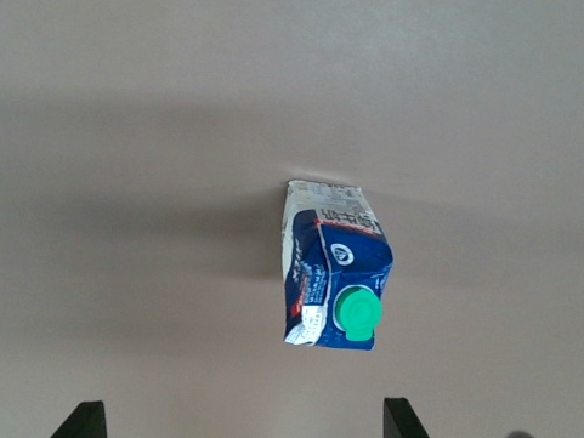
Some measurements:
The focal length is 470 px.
Seen from the camera, pixel (336, 286) lies at a depth of 31.6 cm.
Between pixel (163, 322) and pixel (545, 38), the one that comes first in depth is pixel (545, 38).
From the lens, pixel (126, 308) is about 53.0 cm away.
The vector from pixel (126, 308) to pixel (181, 9) has a length of 32.4 cm.
Pixel (398, 237) lies at roughly 51.3 cm from the camera.
The distance from the camera to pixel (108, 212) is 49.5 cm.
The distance between the lens and pixel (181, 9) is 43.7 cm.
